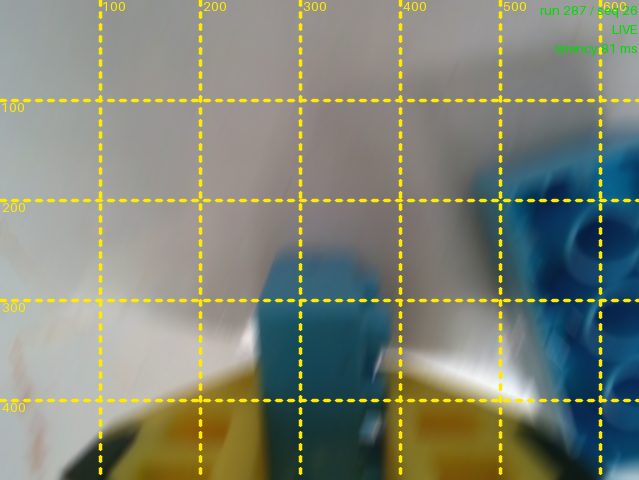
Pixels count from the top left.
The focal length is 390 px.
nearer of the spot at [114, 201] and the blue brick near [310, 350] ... The blue brick near [310, 350].
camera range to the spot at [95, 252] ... 10.6 cm.
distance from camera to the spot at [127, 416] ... 12.0 cm.
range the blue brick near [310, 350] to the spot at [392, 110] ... 5.4 cm.
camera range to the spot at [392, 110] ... 8.7 cm.
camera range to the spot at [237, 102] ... 9.1 cm.
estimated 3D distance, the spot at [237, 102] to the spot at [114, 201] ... 4.2 cm.
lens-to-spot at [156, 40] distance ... 8.9 cm.
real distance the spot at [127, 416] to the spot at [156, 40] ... 10.7 cm.
